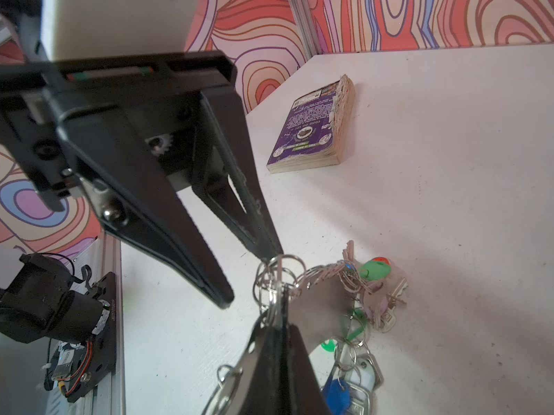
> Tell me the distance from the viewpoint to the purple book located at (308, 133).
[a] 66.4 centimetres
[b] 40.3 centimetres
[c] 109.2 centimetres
[b] 40.3 centimetres
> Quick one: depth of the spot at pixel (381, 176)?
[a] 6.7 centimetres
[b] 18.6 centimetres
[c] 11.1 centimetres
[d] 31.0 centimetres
[d] 31.0 centimetres
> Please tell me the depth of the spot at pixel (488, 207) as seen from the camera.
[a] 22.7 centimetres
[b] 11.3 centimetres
[a] 22.7 centimetres
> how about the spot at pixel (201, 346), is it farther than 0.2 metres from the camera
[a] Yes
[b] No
[a] Yes
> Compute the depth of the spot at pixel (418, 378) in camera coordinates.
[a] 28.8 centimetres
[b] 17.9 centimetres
[b] 17.9 centimetres
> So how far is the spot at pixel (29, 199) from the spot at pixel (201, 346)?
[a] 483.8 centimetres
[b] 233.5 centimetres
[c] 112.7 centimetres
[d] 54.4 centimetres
[d] 54.4 centimetres
